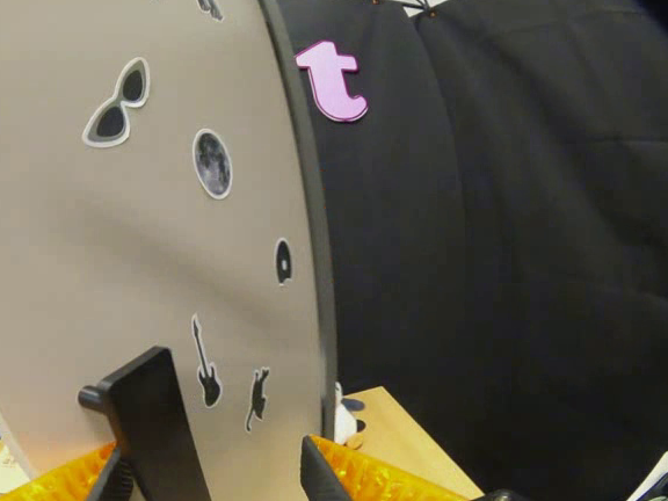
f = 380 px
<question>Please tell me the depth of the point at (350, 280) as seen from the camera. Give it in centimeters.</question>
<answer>Estimated at 99.8 cm.</answer>
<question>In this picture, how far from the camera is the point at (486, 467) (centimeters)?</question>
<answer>Estimated at 102.3 cm.</answer>
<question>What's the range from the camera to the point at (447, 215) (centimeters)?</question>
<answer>106.2 cm.</answer>
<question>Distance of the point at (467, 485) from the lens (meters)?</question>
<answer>Approximately 0.573 m.</answer>
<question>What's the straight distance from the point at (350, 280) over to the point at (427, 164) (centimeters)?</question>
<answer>I'd say 43.2 cm.</answer>
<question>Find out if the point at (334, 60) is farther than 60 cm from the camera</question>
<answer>Yep.</answer>
